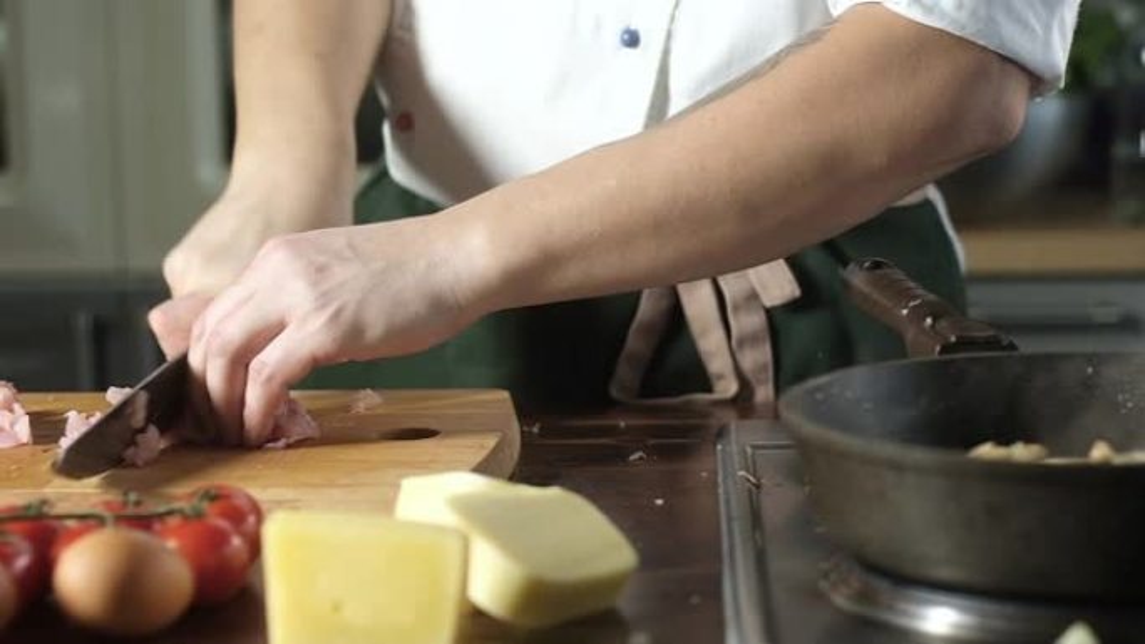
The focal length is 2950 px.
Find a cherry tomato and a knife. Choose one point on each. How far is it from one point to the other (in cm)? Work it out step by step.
Cherry tomato: pixel (210, 556), depth ≈ 120.0 cm
Knife: pixel (128, 422), depth ≈ 143.7 cm
Difference across the image ≈ 8.3 cm
Depth difference = 143.7 − 120.0 = 23.7 cm
Straight-line distance = √(difference across the image² + depth difference²) = √(8.3² + 23.7²) = 25.1 cm
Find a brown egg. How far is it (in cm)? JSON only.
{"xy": [123, 582], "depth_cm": 116.1}
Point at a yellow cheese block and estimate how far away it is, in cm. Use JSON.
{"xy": [541, 554], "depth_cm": 117.8}
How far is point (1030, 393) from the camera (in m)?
1.303
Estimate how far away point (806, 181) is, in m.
1.466
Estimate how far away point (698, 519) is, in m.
1.350
